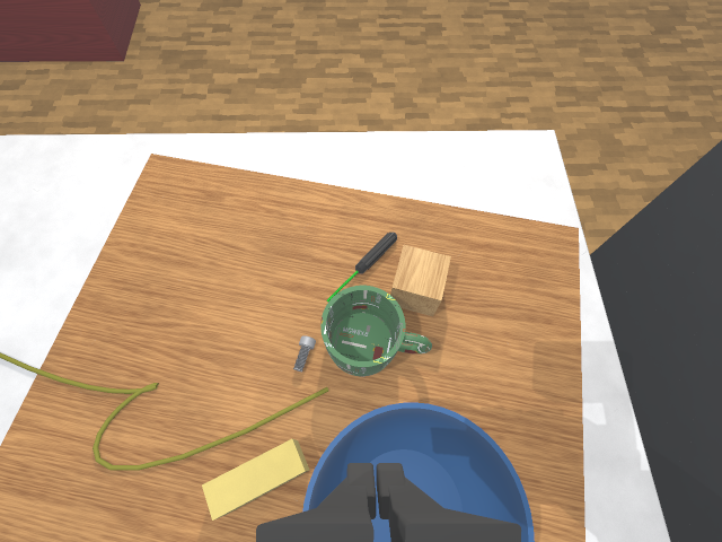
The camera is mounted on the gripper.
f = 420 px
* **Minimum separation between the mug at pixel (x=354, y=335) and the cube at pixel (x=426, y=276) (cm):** 1.2 cm
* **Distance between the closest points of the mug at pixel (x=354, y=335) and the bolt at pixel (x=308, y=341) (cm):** 1.1 cm
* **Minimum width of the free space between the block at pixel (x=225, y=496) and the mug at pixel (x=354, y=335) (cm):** 7.4 cm
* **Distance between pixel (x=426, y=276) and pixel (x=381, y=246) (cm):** 7.5 cm
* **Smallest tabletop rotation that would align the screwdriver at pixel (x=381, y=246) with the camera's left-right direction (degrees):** 48 degrees
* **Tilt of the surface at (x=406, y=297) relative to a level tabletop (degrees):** 89 degrees
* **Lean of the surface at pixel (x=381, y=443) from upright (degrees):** 39 degrees
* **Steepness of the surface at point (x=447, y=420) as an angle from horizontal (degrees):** 83 degrees
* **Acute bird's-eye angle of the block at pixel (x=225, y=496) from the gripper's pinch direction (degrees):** 26 degrees
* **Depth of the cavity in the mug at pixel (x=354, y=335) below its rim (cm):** 5.8 cm
